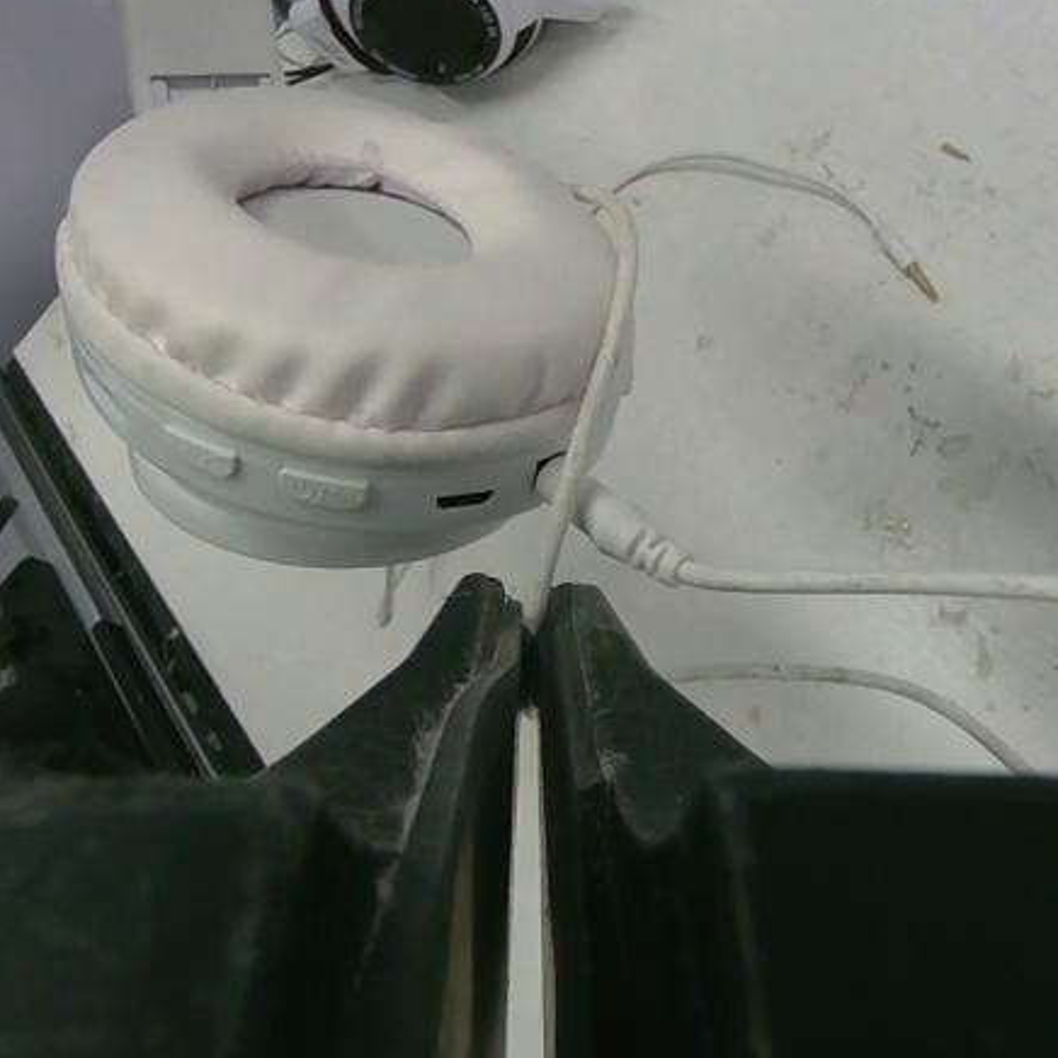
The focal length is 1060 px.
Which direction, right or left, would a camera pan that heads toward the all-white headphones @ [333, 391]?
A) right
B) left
B)

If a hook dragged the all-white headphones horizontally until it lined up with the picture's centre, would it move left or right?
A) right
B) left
A)

